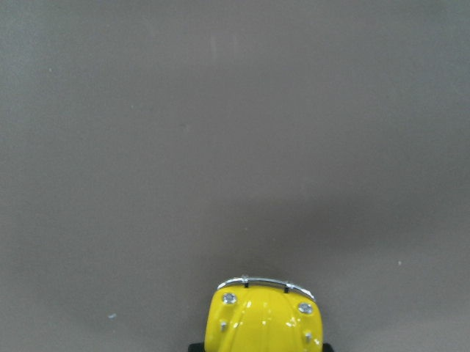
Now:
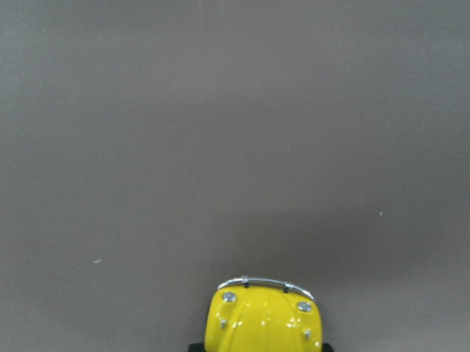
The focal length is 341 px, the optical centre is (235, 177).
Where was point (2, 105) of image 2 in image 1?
[6, 143]
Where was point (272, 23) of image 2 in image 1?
[285, 54]
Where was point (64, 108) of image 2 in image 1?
[72, 146]
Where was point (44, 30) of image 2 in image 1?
[48, 62]
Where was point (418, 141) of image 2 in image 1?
[434, 177]
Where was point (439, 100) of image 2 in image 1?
[455, 134]
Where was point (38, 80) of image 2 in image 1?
[43, 116]
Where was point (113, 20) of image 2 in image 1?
[120, 51]
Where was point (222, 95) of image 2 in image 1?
[234, 131]
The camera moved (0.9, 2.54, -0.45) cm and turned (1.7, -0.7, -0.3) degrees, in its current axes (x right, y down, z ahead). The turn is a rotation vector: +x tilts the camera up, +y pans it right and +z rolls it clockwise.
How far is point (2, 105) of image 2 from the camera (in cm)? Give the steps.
Match in image 1: (6, 143)
Lens distortion: small
Without the rotation = (6, 143) rotated by (-1.7, 0.7, 0.3) degrees = (13, 152)
Shift in y = 152 − 105 = 47 px
Pixels from centre = 152 − 177 = -25 px
Depth = (focal length × move down − pixels from centre × move ahead) / shift = (341 × 2.54 − (-25) × (-0.45)) / 47 = (866.14 − 11.25) / 47 = 854.89 / 47 = 18.2 cm
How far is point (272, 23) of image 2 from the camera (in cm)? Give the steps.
Match in image 1: (285, 54)
Lens distortion: small
Without the rotation = (285, 54) rotated by (-1.7, 0.7, 0.3) degrees = (289, 65)
Shift in y = 65 − 23 = 42 px
Pixels from centre = 65 − 177 = -112 px
Depth = (focal length × move down − pixels from centre × move ahead) / shift = (341 × 2.54 − (-112) × (-0.45)) / 42 = (866.14 − 50.4) / 42 = 815.74 / 42 = 19.4 cm
